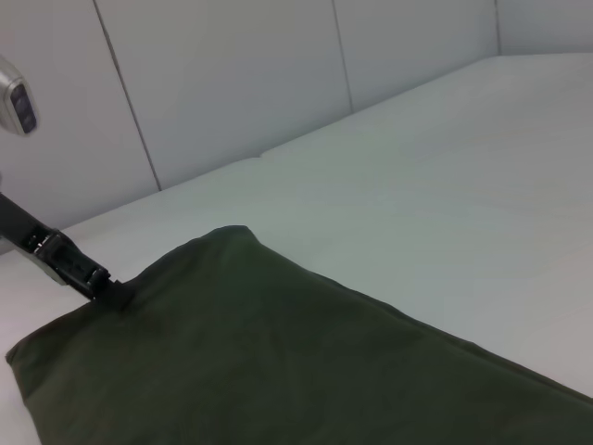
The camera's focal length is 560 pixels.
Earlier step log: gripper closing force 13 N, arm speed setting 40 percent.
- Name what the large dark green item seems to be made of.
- Fabric or cloth
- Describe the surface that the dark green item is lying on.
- It is lying on a plain, smooth white surface.
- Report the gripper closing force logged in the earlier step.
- The gripper closing force was 13 N.
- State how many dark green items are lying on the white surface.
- There is one dark green item on the surface.
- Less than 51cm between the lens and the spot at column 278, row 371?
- Yes
